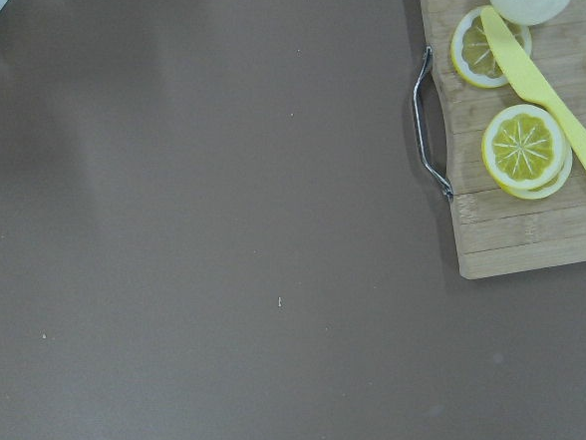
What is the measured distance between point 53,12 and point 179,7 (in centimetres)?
9.6

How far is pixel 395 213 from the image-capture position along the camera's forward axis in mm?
358

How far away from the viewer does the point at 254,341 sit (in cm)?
36.4

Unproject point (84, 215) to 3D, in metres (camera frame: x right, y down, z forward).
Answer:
(-0.161, -0.004, 0.362)

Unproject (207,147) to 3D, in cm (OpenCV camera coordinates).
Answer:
(-6.5, -5.6, 35.8)

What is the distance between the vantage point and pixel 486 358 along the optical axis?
36.1 cm

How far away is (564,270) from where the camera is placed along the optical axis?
357 mm

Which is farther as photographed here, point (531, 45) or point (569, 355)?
point (569, 355)

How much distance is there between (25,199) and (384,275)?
0.932 ft

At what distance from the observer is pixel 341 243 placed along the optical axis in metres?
0.360

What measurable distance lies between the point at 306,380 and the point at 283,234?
117 mm

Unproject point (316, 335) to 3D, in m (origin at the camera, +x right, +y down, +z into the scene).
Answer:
(0.018, 0.091, 0.363)

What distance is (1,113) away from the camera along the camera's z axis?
1.179 ft

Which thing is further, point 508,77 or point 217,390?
point 217,390

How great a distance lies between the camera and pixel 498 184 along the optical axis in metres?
0.332

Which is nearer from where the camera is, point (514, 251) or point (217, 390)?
point (514, 251)

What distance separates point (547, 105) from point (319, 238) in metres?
0.191

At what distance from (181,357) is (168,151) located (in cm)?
16.1

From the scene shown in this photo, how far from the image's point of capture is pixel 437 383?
14.28 inches

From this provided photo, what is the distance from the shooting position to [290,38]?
354mm

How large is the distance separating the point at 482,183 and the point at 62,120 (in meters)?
0.321
